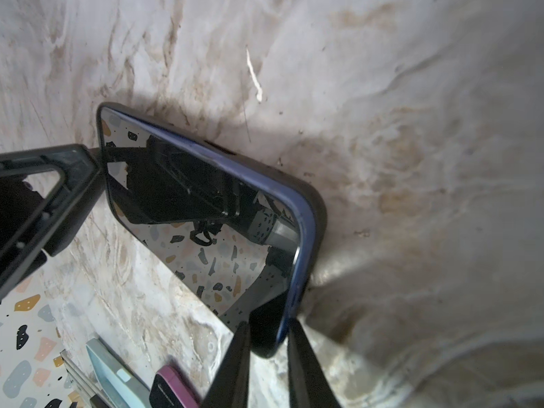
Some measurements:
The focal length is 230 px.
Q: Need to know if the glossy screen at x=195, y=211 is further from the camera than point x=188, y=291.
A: no
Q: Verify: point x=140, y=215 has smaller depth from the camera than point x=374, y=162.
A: no
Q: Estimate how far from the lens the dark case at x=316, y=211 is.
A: around 79 mm
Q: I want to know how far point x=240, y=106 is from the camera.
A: around 93 mm
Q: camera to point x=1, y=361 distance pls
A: around 461 mm
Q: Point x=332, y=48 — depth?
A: around 70 mm
